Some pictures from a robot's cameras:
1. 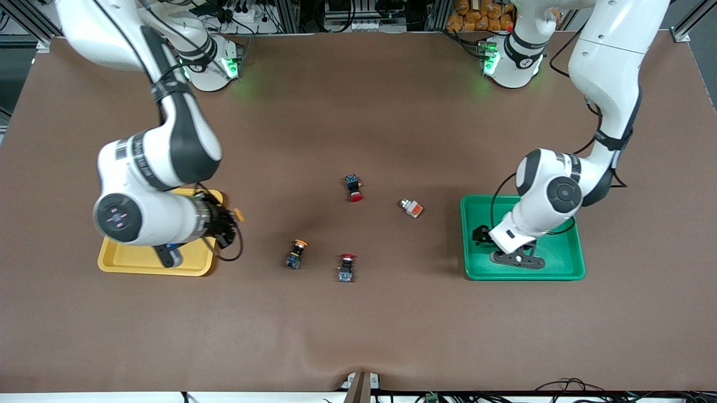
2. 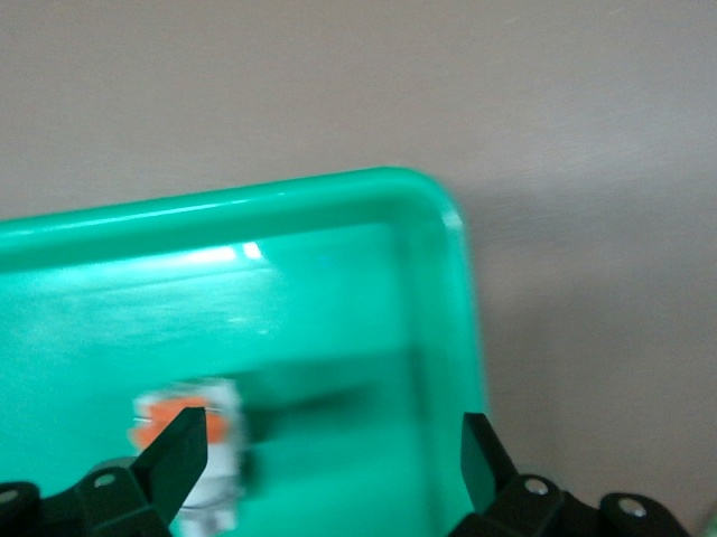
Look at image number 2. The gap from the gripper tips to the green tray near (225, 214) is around 9.7 centimeters.
